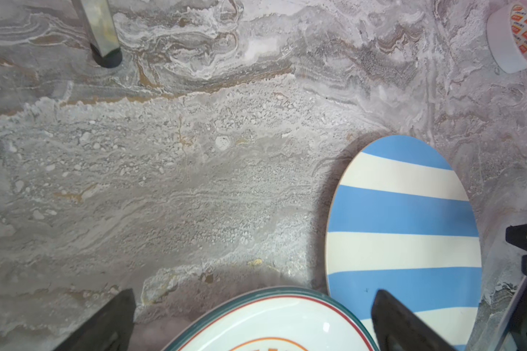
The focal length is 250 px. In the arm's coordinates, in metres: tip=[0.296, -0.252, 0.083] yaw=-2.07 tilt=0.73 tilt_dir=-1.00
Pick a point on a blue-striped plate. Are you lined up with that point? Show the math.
Blue-striped plate: at (403, 236)
Where the gripper would land, going straight down: (206, 265)
Gap right in the picture ≈ 0.185 m
Gap up in the picture ≈ 0.008 m
Picture right, in the arm's axes = (cos(yaw), sin(yaw)) = (cos(-2.07), sin(-2.07)) = (-0.479, -0.878)
Picture up, in the arm's axes = (-sin(yaw), cos(yaw)) = (0.878, -0.479)
Move = gap right × picture right + gap up × picture up = 0.185 × (-0.479, -0.878) + 0.008 × (0.878, -0.479) = (-0.082, -0.166) m
Target = tip + move = (0.296, -0.252) + (-0.082, -0.166) = (0.214, -0.418) m
Length of the move = √((-0.082)² + (-0.166)²) = 0.185 m
Lined up (within 0.02 m)? 0.185 ≥ 0.02, so no
